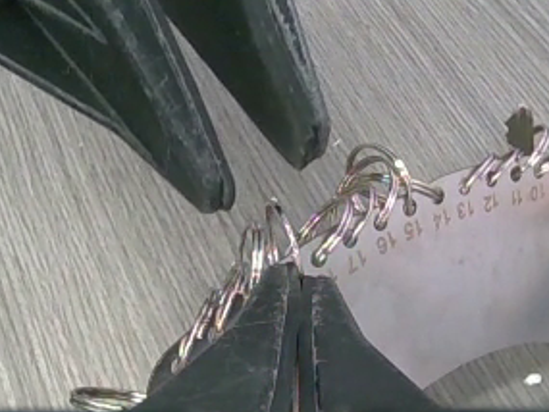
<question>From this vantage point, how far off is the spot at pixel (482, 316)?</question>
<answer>approximately 19 centimetres</answer>
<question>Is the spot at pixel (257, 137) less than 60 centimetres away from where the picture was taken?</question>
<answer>yes</answer>
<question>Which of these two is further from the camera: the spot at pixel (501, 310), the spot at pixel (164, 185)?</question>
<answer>the spot at pixel (164, 185)</answer>
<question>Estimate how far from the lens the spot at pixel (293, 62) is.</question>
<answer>approximately 15 centimetres</answer>
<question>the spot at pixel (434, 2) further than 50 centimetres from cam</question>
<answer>no</answer>
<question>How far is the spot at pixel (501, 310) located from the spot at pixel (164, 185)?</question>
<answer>approximately 14 centimetres</answer>
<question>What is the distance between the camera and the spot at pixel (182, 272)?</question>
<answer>approximately 27 centimetres</answer>
